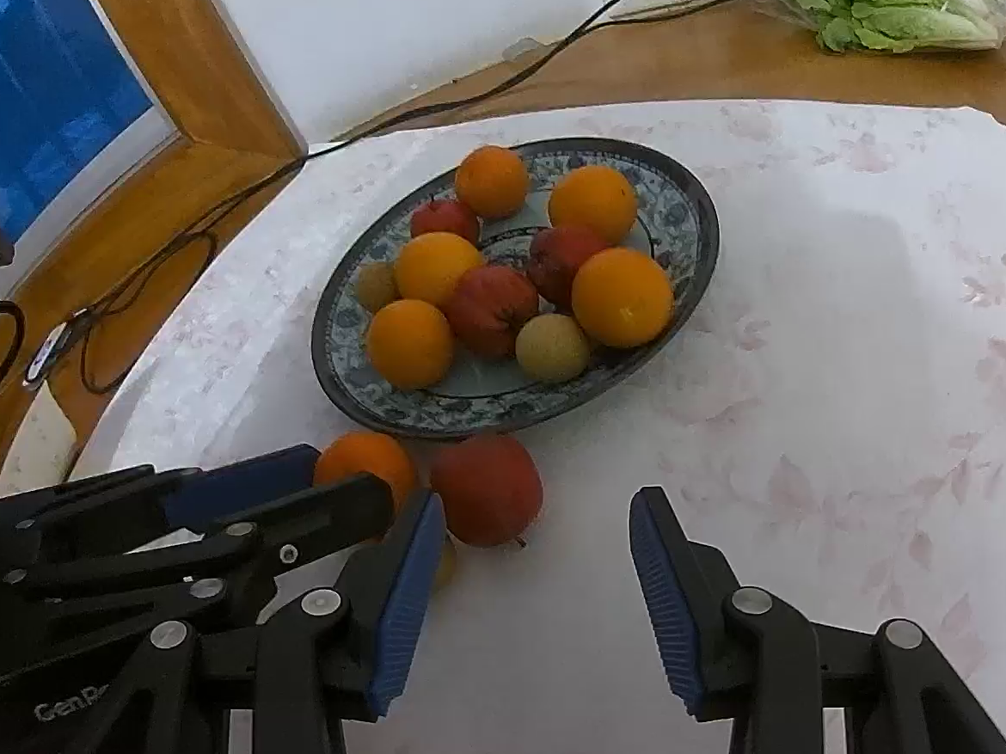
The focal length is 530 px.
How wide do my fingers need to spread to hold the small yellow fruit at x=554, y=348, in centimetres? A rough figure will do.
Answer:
2 centimetres.
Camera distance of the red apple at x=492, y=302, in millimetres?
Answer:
176 millimetres.
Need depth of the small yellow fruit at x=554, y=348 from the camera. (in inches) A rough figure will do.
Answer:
6 inches.
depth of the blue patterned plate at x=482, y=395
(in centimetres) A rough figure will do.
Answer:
18 centimetres.
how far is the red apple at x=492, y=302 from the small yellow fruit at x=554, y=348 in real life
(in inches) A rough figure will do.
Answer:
1 inch.
